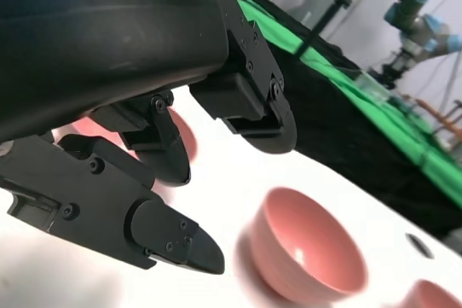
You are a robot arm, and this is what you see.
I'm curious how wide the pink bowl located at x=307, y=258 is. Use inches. Somewhere near 3.9 in.
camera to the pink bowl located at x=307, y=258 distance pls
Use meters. Depth: 0.356 m.
